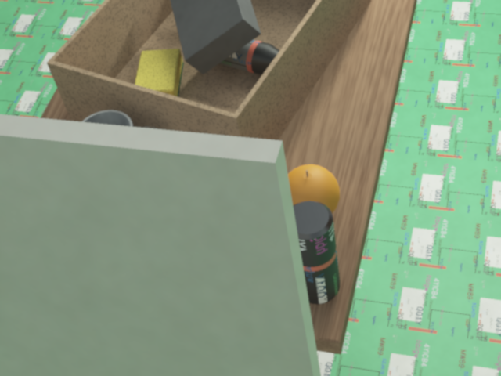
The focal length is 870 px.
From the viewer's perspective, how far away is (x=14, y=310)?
83.6 cm

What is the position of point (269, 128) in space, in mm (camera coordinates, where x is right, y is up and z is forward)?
(26, 80, 1157)

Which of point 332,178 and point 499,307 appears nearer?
point 332,178

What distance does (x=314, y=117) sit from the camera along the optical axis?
1.213 m

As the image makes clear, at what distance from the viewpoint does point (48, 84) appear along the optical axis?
244.9 cm

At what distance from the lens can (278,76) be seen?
3.719 feet

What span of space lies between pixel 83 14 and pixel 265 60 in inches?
60.26

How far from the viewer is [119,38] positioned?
4.275 feet

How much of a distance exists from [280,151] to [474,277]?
1364 millimetres

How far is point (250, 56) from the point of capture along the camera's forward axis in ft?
4.102

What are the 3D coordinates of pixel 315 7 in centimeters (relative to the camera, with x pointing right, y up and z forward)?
(8.9, 24.5, 117.8)

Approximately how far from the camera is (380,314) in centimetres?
181.7

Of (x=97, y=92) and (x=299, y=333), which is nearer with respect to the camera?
(x=299, y=333)

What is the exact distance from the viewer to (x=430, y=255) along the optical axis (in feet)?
6.216

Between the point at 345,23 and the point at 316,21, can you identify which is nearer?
the point at 316,21

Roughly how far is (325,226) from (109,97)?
15.82 inches

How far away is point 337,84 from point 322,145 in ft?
0.388

